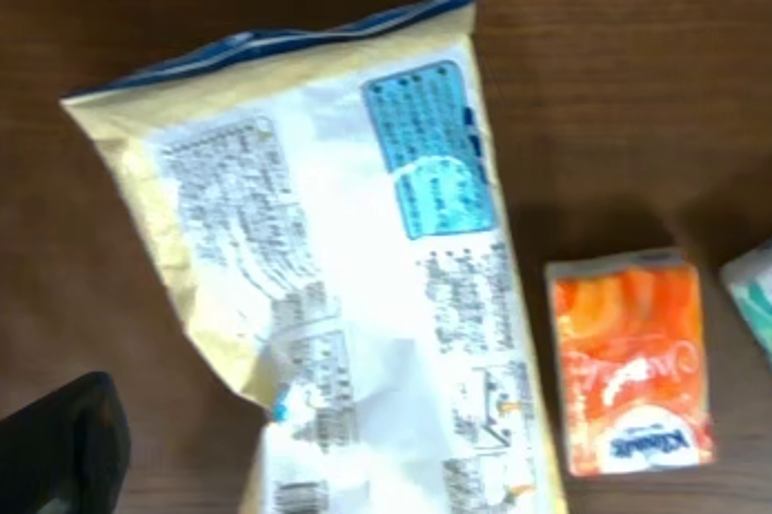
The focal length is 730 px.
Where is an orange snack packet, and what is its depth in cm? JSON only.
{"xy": [626, 299], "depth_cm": 25.2}
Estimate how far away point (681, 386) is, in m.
0.253
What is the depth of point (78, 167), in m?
0.287
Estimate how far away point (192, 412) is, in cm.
29.5
